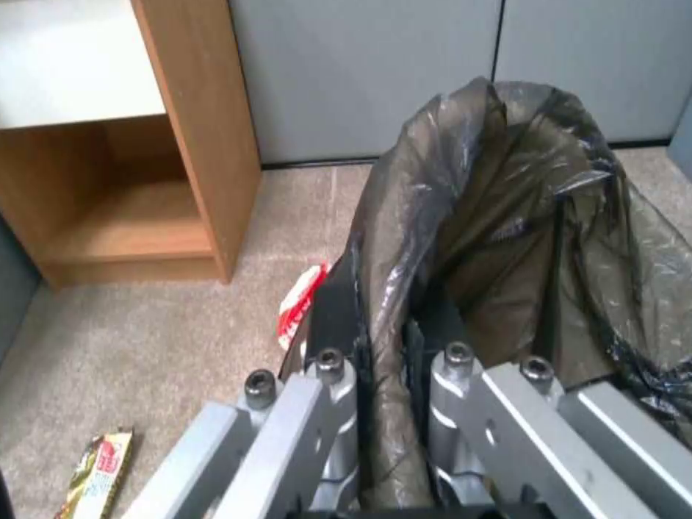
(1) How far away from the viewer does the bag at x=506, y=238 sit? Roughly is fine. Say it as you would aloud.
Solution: Fifteen centimetres.
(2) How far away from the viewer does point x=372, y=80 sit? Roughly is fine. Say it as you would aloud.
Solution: Eighty-four centimetres.
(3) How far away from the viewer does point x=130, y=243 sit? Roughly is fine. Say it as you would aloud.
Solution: Seventy-three centimetres.
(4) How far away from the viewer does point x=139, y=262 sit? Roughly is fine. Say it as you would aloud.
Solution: Seventy-three centimetres.
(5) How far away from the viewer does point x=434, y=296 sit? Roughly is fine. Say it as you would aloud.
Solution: Twelve centimetres.
